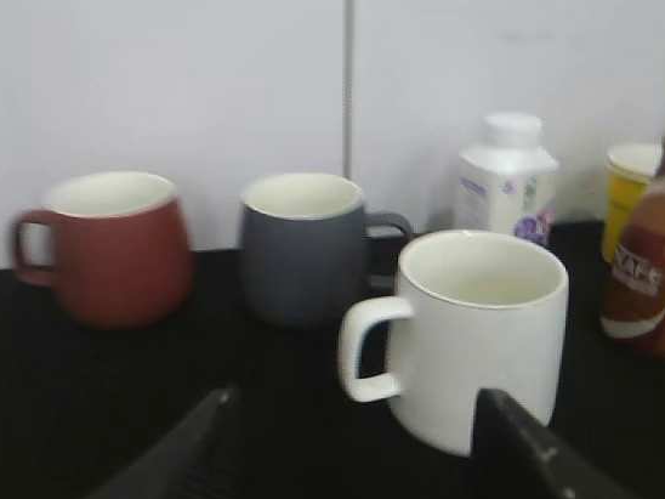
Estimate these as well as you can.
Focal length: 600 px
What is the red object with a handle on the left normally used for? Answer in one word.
Drinking
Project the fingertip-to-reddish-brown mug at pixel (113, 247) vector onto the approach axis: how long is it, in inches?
9.7 inches
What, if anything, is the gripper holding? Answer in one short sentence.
The gripper does not appear to be holding anything.
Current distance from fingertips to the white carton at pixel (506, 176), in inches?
12.9 inches
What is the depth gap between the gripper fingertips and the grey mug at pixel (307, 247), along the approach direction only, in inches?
9.6 inches
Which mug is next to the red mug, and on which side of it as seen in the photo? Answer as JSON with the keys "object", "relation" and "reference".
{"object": "dark grey mug", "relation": "to the right of", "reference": "red mug"}
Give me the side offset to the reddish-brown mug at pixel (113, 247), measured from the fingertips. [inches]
Left by 5.7 inches
